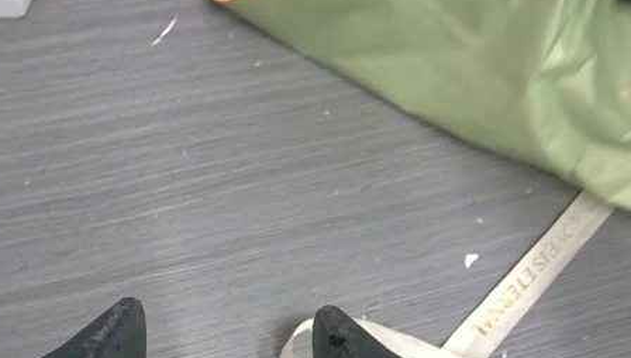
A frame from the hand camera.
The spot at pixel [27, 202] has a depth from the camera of 13 inches.
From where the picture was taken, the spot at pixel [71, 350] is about 4 inches away.
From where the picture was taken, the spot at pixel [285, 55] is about 16 inches away.
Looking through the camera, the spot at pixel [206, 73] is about 15 inches away.
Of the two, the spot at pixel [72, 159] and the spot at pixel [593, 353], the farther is the spot at pixel [593, 353].
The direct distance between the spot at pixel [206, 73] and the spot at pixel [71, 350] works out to 12 inches.
